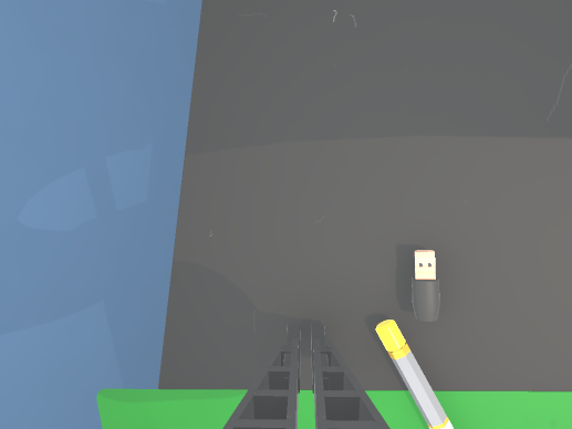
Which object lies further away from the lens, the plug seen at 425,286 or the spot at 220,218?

The spot at 220,218 is farther.

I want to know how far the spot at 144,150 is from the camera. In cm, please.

It's 44.7 centimetres away.

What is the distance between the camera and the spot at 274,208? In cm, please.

I'd say 17.2 centimetres.

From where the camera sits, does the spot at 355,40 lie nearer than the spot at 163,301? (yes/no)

Yes.

